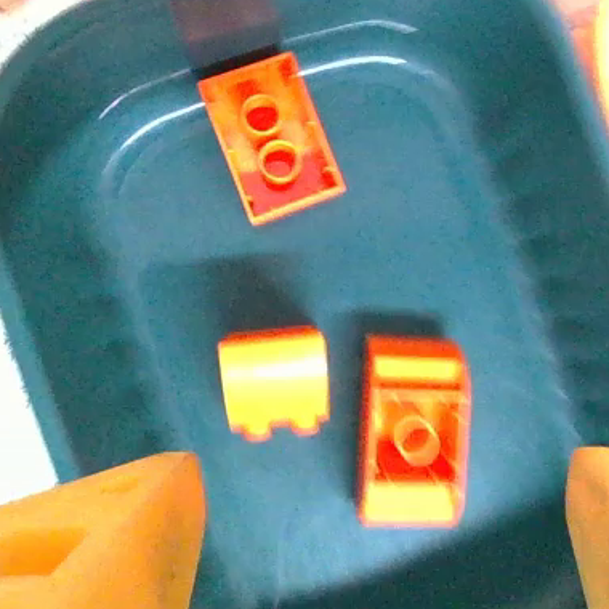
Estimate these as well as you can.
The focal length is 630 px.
Prompt: Can you tell me whether the dark teal rounded plastic bin seen at (32,265) is within 0.072 m of the gripper's fingertips in a straight line?
Response: nope

Prompt: hey, in this photo is the dark teal rounded plastic bin seen at (32,265) on the left or right side of the orange studded plastic brick seen at (270,140)?
Response: left

Prompt: For moving the orange studded plastic brick seen at (270,140) to the dark teal rounded plastic bin seen at (32,265), state the direction in the image: up or down.
Response: down

